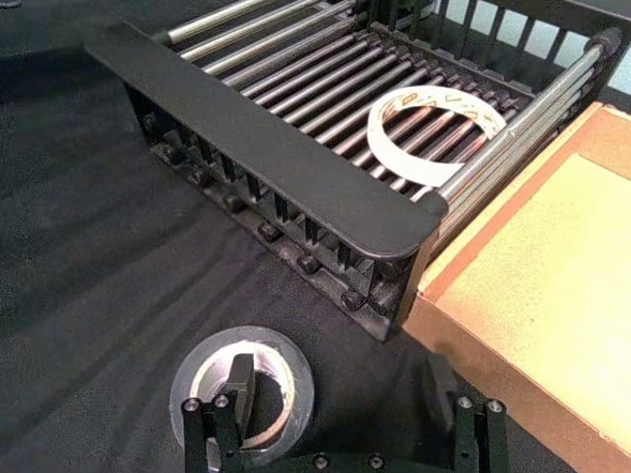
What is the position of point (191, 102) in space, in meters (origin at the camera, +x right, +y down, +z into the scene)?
(-0.055, -0.060, 0.189)

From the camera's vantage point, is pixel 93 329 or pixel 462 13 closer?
pixel 93 329

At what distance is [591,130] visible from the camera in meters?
0.28

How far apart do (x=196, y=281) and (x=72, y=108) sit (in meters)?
0.21

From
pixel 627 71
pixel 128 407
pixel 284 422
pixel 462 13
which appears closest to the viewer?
pixel 284 422

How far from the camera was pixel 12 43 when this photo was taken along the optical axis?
1.330ft

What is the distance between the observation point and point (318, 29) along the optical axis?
36.2cm

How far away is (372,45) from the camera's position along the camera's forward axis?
373 mm

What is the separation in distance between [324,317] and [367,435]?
6.1 centimetres

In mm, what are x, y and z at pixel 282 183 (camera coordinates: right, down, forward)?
(-12, -20, 157)

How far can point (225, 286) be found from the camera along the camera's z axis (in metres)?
0.23

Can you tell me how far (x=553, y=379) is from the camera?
0.20 meters

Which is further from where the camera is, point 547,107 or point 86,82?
point 86,82

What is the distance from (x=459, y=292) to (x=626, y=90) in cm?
27.6

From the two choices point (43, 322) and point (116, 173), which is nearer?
point (43, 322)

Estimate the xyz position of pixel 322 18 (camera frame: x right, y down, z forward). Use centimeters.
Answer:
(0.6, -17.7, 34.3)

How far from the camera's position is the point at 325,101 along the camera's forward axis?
1.049 ft

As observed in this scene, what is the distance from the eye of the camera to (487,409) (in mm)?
149

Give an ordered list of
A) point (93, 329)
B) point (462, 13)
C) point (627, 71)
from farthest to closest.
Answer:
1. point (462, 13)
2. point (627, 71)
3. point (93, 329)

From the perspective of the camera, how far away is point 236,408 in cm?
15.5

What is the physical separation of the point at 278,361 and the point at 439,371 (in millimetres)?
68

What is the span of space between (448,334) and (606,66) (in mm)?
211

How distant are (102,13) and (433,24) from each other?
34.2 centimetres
